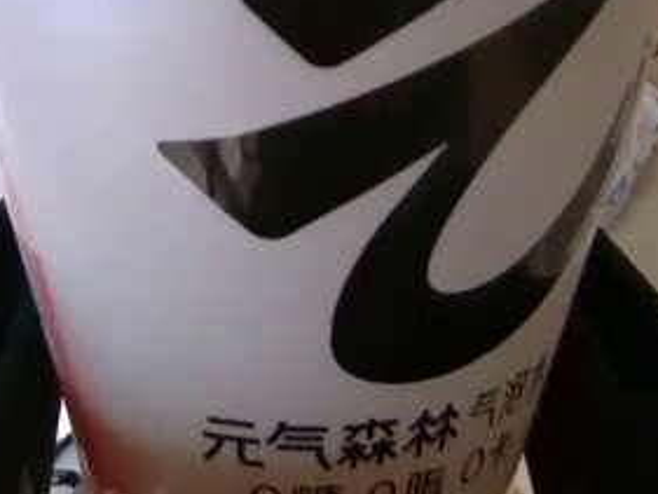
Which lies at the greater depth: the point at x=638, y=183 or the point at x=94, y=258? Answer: the point at x=638, y=183
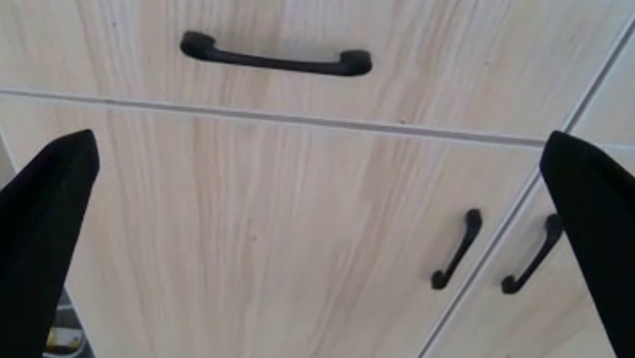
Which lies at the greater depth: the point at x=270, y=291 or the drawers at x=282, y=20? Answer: the point at x=270, y=291
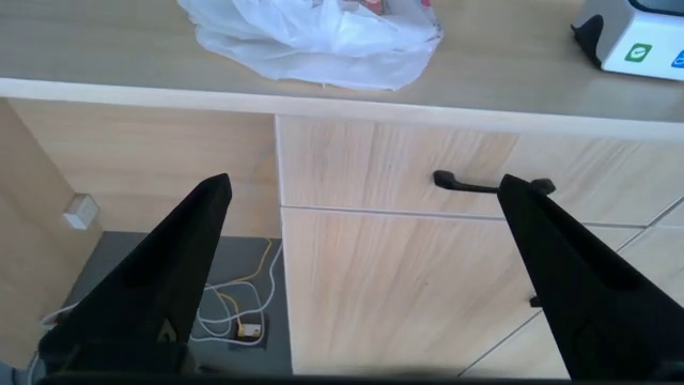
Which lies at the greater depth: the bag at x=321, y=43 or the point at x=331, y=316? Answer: the point at x=331, y=316
